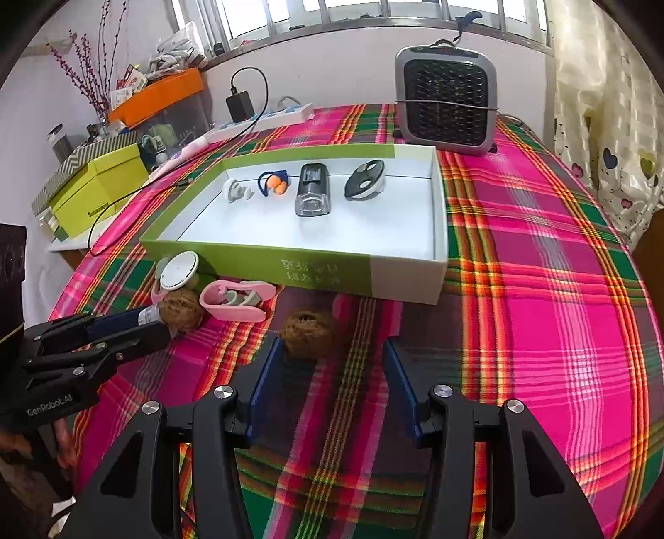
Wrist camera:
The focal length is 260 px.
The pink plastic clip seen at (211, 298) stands 0.7 inches high.
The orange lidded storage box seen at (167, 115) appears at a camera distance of 17.2 inches.
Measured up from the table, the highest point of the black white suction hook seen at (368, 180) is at 1.0 inches.
